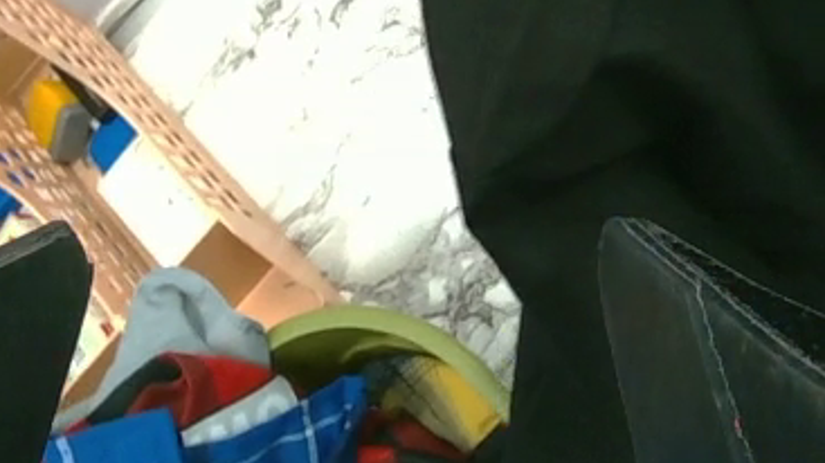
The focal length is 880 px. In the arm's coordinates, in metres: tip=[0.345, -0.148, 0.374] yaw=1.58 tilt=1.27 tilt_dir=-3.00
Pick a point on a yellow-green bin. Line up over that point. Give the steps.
Yellow-green bin: at (378, 340)
Spot straight below the gripper: (615, 391)
Offset right in the picture ≈ -0.079 m
Offset up in the picture ≈ 0.015 m
Picture right, in the arm's axes = (cos(yaw), sin(yaw)) = (cos(1.58), sin(1.58)) = (-0.009, 1.000)
Picture up, in the arm's axes = (-sin(yaw), cos(yaw)) = (-1.000, -0.009)
Move = offset right × picture right + offset up × picture up = -0.079 × (-0.009, 1.000) + 0.015 × (-1.000, -0.009) = (-0.014, -0.079) m
Goal = tip + move = (0.345, -0.148) + (-0.014, -0.079) = (0.331, -0.227) m
Distance to move = √((-0.014)² + (-0.079)²) = 0.080 m
Lined up to begin with (within 0.02 m)? 0.080 ≥ 0.02, so no
